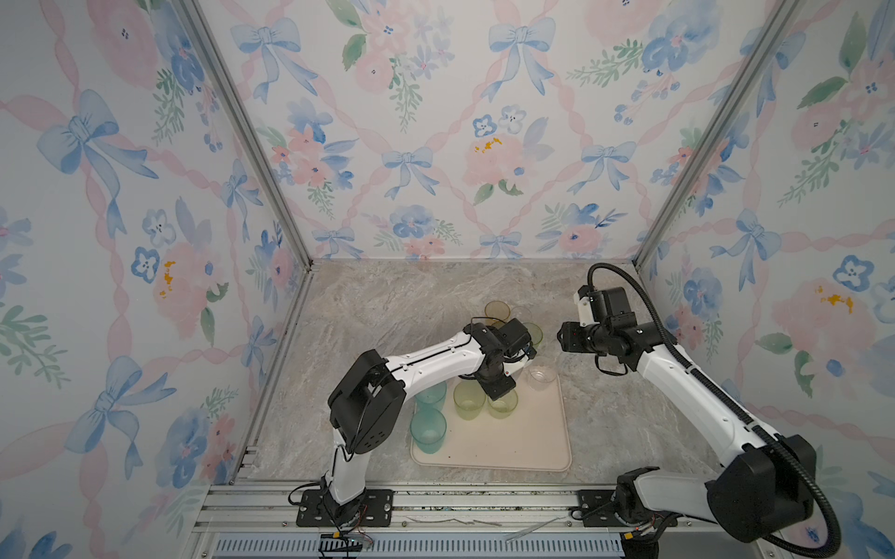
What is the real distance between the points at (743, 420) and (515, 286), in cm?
77.7
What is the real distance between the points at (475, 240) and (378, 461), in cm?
75.6
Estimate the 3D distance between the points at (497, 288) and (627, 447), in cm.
58.4
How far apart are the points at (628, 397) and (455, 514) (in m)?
0.532
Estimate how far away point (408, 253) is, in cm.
126.5
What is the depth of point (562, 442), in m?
0.852
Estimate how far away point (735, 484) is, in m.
0.419
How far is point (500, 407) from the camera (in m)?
0.901
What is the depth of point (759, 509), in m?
0.406
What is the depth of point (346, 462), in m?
0.547
